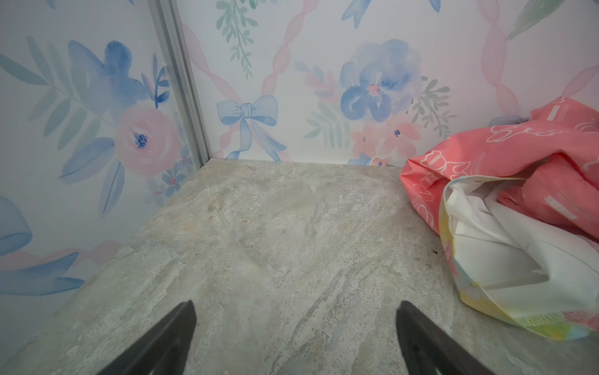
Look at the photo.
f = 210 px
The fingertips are 11.3 cm off the table.
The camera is 20.7 cm above the table.
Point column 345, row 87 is 13.8 cm above the table.
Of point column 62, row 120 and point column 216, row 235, point column 62, row 120 is higher.
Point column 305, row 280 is 0.0 cm above the table.
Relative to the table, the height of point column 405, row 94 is 12.6 cm.
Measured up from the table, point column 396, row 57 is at 18.5 cm.
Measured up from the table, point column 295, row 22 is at 24.0 cm.
